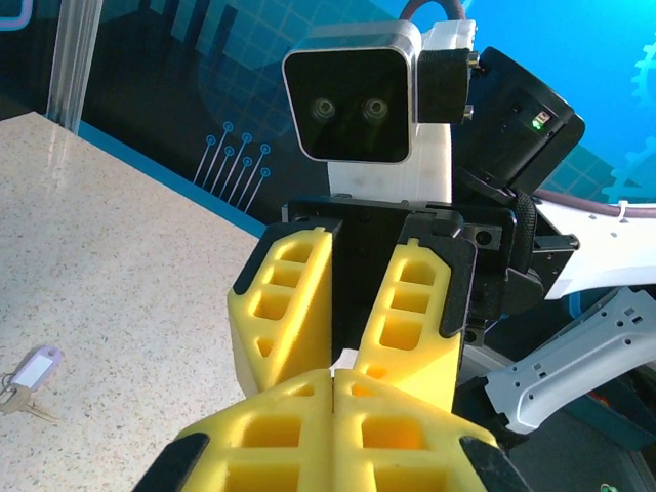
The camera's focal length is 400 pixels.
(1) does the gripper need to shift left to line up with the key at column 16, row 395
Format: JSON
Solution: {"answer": true}
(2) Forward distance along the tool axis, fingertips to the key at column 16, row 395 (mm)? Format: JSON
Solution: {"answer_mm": 187}
